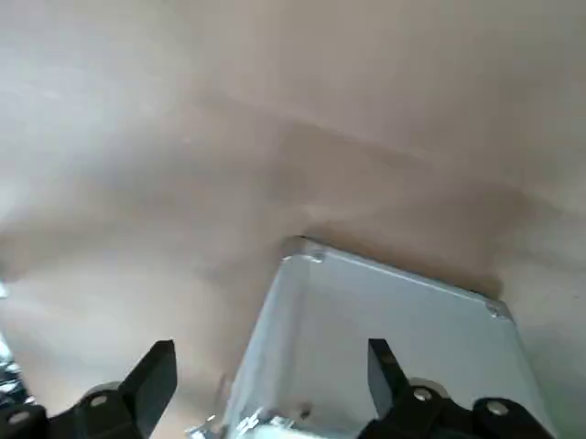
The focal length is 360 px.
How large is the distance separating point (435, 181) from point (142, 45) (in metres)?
0.174

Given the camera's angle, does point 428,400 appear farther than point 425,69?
No

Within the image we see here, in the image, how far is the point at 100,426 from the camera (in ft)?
0.277

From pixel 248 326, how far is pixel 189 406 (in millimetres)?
204

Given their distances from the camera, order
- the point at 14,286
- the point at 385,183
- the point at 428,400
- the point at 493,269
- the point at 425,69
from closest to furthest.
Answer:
the point at 428,400
the point at 425,69
the point at 385,183
the point at 493,269
the point at 14,286

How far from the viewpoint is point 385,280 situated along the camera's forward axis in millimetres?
225

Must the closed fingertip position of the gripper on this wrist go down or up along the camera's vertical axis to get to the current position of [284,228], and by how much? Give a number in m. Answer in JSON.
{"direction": "up", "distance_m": 0.050}

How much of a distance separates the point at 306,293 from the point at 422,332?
7.0 cm

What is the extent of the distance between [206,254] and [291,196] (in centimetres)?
8.9

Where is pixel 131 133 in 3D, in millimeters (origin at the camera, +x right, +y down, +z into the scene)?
(-98, -53, 213)

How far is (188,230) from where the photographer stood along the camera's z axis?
0.256 m

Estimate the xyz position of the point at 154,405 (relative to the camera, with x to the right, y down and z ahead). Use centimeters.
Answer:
(-4.8, 6.3, 12.0)

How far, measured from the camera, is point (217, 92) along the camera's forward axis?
7.48 inches

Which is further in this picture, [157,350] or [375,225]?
[375,225]

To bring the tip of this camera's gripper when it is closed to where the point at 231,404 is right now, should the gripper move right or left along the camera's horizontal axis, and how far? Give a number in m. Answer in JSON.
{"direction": "left", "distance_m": 0.025}

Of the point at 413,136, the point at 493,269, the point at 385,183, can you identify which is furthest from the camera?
the point at 493,269

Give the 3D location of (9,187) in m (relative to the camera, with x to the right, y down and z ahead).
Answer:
(-0.208, -0.024, 0.257)

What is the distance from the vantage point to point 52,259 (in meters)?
0.301

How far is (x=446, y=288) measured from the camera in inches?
9.30

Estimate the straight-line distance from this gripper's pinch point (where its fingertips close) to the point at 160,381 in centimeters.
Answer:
4.9

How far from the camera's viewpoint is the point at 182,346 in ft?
1.166

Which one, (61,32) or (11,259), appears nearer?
(61,32)

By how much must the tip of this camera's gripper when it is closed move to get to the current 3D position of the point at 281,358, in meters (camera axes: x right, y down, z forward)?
(0.003, 0.010, 0.011)

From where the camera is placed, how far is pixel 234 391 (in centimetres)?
19.3

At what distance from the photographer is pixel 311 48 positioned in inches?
6.68

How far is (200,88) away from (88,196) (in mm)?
126

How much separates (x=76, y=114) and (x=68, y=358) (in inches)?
13.05
